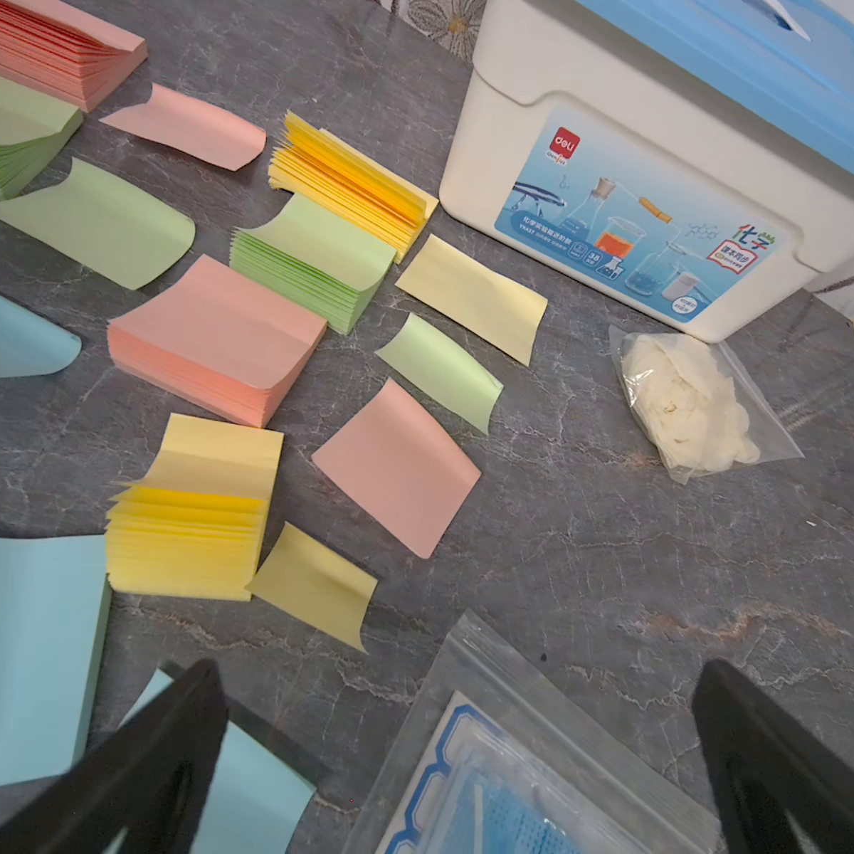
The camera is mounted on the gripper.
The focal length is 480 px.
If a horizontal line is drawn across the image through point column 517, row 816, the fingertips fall above it.
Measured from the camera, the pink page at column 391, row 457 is 274 millimetres away.
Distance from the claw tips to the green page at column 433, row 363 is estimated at 239 millimetres.
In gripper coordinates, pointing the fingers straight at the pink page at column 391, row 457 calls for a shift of 40 millimetres to the left and 55 millimetres down.
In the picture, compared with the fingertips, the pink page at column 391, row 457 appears higher.
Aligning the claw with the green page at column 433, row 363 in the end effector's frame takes 18 millimetres to the left and 26 millimetres down.
